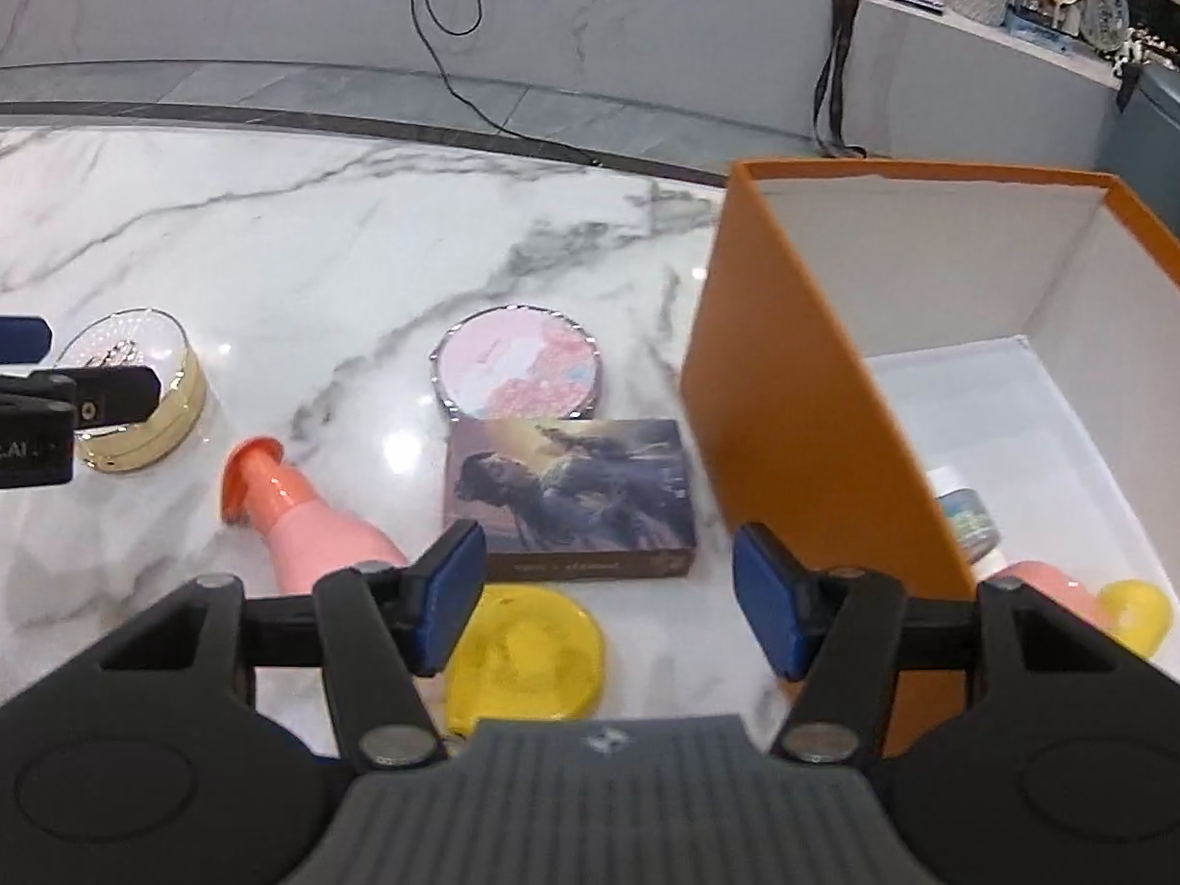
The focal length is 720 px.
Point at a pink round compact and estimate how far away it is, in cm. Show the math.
Location: (518, 363)
Edge pixels: (432, 363), (599, 360)
Span in pixels = √((599 − 432)² + (363 − 360)²) = 167 px
Real span ≈ 7.0 cm
Depth = focal length × real span ÷ span in pixels = 720 × 7.0 ÷ 167 = 30.2 cm
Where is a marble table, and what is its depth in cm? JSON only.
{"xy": [237, 238], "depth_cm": 36.0}
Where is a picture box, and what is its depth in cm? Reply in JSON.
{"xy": [570, 499], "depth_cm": 24.9}
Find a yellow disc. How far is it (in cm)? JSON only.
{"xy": [526, 657], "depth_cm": 21.3}
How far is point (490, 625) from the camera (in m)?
0.219
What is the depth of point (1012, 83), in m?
1.092
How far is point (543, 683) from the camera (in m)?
0.208
